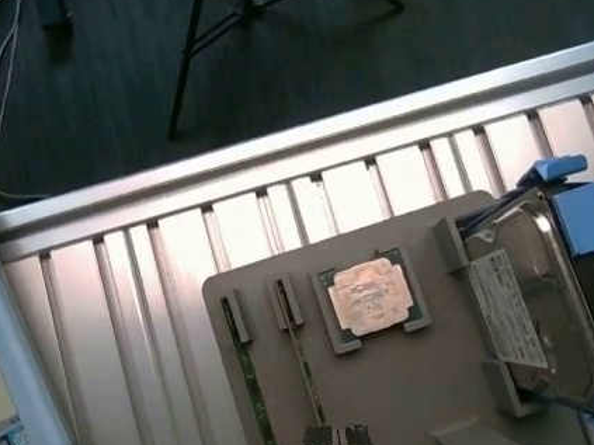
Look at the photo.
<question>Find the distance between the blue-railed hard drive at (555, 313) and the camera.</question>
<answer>About 23.7 centimeters</answer>
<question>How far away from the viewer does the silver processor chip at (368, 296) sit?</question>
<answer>About 35.2 centimeters</answer>
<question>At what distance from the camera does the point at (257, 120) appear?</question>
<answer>About 126.6 centimeters</answer>
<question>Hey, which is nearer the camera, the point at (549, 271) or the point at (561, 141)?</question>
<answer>The point at (549, 271)</answer>
